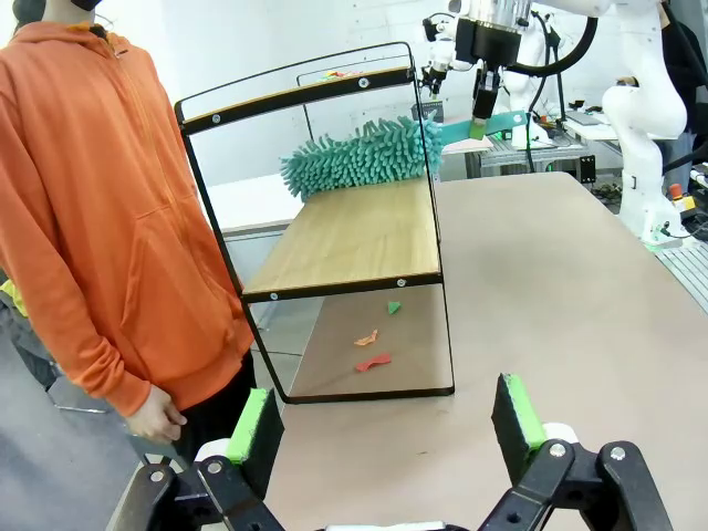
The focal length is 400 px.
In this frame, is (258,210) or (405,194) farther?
(258,210)

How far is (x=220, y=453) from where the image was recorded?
0.101 meters

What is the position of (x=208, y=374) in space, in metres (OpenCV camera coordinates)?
(-0.260, 0.184, 0.668)

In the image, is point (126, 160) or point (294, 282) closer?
point (294, 282)

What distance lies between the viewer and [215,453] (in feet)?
0.338

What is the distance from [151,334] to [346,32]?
3213mm

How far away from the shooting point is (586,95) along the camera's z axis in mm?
2860

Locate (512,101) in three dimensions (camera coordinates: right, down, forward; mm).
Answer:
(798, -858, 1788)

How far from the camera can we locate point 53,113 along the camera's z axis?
399 millimetres

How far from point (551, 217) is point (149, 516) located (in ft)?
2.835

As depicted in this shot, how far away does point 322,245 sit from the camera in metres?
0.460

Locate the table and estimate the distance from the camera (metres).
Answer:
[575,288], 0.554 metres

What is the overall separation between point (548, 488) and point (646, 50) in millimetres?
972

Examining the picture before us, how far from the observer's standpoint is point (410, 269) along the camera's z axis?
37.1 cm

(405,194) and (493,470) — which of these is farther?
(405,194)

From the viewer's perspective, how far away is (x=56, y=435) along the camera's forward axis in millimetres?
1613

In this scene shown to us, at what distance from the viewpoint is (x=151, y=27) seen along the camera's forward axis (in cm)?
151.4

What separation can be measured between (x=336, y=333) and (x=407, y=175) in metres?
0.272
